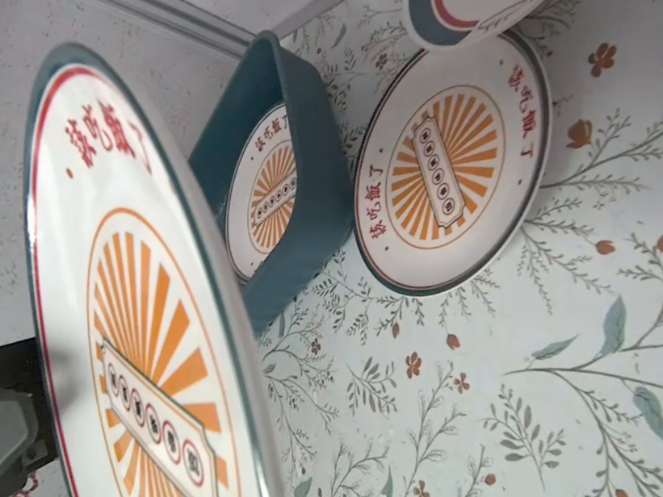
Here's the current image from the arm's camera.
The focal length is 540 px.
**Camera distance of the spot at [441, 428]? Report lengths in cm. Answer in a sentence.**
It's 36.1 centimeters away.

**Tell me the distance from the viewpoint to the spot at [471, 311]. Report lengths in cm. Tell me briefly.**
36.2 centimeters or so.

**nearer the camera? the spot at [603, 226] or the spot at [146, 352]
Tell me briefly.**
Looks like the spot at [146, 352].

**Can you measure the spot at [603, 226] to the spot at [660, 349]? Report lengths in cm. Tell me briefly.**
About 6.6 centimeters, straight-line.

**Out of the spot at [660, 349] and the spot at [198, 366], which one is the farther away? Tell me briefly.**
The spot at [660, 349], by depth.

**does the spot at [601, 68] sit further than 60 centimeters away from the lens**
nope

**What distance is there between the spot at [471, 311] and the spot at [601, 68]? Report lengths in cm. Tell me briefly.**
approx 15.2 centimeters

